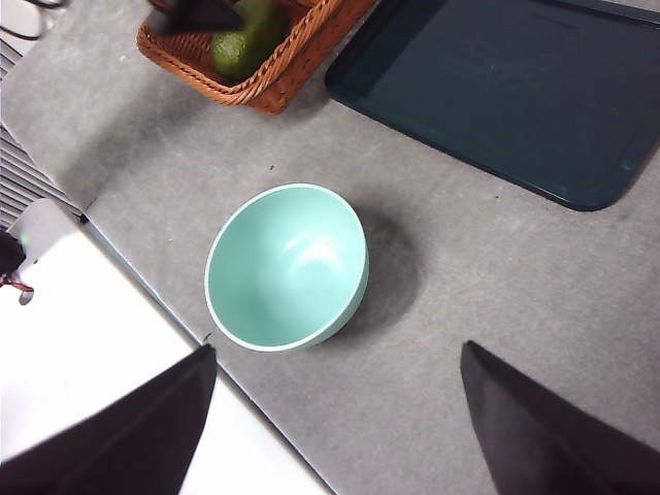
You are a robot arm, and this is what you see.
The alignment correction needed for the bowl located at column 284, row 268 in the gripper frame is 4 cm to the left and 8 cm down.
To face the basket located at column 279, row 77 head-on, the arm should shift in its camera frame up.
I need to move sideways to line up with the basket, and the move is 5 cm to the left.
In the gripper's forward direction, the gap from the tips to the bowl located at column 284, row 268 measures 24 cm.
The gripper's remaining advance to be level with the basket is 32 cm.
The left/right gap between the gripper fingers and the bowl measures 4 cm to the left.
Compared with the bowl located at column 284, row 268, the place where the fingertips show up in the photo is lower.
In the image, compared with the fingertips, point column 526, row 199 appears higher.
